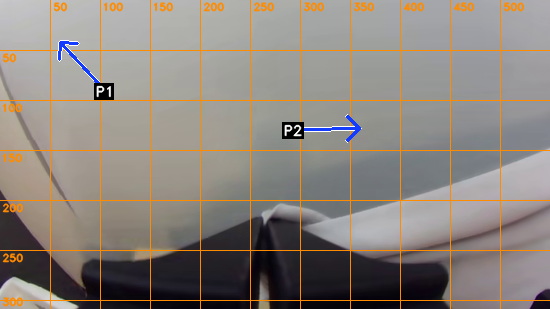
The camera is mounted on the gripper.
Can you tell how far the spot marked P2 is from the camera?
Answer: Roughly 13 inches from the viewpoint.
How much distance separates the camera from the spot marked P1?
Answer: 12 inches.
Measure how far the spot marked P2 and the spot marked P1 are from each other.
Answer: ~20 inches
